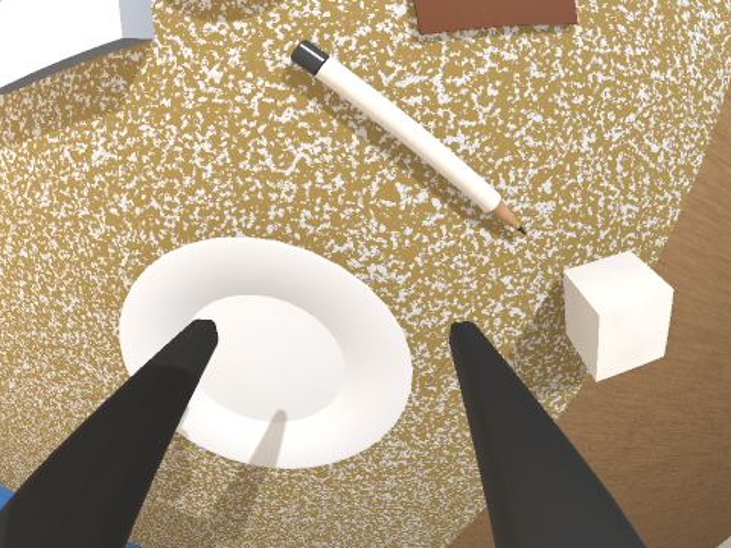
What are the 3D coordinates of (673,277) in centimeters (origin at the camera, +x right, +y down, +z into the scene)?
(95.9, 1.2, 105.9)

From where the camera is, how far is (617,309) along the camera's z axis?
0.574 ft

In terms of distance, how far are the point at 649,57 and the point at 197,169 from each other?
0.776 feet

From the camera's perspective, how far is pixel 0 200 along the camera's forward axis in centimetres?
19.1

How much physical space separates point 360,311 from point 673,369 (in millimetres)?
1584

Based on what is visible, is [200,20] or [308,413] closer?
[200,20]

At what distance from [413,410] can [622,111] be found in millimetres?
218

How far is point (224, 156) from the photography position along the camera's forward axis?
18.7cm

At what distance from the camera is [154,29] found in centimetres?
15.6

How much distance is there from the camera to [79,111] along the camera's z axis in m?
0.171

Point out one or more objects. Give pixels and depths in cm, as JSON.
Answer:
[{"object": "hex key", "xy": [442, 370], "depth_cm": 24.5}, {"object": "block", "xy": [47, 38], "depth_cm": 12.6}, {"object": "cube", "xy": [617, 314], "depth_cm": 17.6}, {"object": "plate", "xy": [276, 350], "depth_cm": 23.6}, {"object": "marker", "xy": [402, 128], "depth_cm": 17.1}]

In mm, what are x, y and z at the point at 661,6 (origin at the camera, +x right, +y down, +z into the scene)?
(151, -136, 145)

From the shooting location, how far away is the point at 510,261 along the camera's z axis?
0.214 meters

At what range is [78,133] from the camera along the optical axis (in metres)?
0.177

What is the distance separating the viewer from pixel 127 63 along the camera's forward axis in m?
0.162

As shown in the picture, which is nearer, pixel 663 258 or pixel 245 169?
pixel 245 169

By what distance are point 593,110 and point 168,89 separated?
0.206m

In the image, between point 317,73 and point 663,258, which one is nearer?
point 317,73
